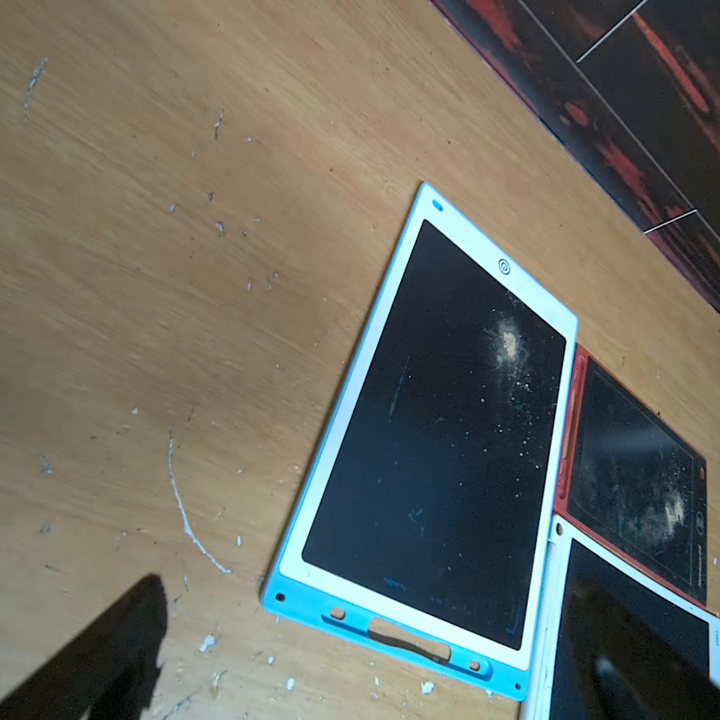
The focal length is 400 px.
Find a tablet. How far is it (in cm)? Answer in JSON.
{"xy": [412, 546], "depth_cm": 24.1}
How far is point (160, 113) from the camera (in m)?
0.224
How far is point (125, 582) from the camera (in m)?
0.172
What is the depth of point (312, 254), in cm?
25.2
